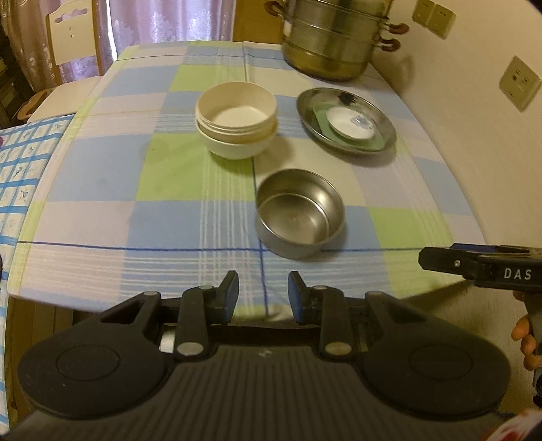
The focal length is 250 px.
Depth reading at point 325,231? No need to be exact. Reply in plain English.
Maybe 34 cm.
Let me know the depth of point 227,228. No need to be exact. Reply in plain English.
33 cm or so.
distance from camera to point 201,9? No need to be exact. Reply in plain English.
Roughly 115 cm from the viewpoint.
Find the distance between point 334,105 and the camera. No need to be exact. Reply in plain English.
That's 51 cm.
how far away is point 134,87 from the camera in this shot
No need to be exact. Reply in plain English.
About 48 cm from the camera.
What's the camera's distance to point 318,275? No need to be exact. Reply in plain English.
Estimated at 31 cm.
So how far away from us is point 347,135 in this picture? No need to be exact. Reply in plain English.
Its depth is about 44 cm.
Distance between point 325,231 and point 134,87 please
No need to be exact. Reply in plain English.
Close to 52 cm.
